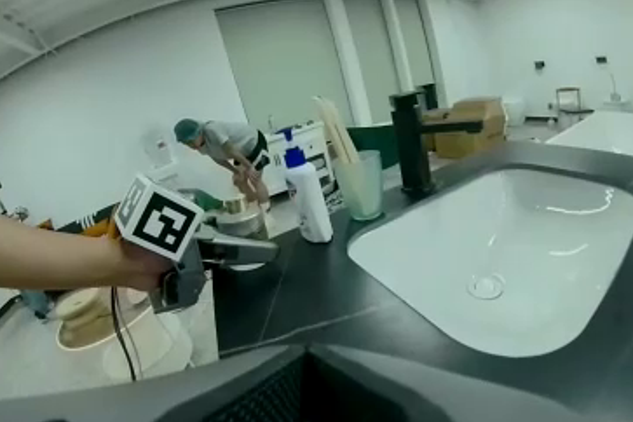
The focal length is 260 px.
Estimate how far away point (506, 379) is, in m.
0.137
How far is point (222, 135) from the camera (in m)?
2.081
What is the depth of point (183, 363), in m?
1.065
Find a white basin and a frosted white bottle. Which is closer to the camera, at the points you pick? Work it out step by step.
White basin: at (510, 262), depth: about 40.4 cm
Frosted white bottle: at (304, 187), depth: about 34.8 cm
Comparison: 34.8 < 40.4
Closer to the camera: frosted white bottle
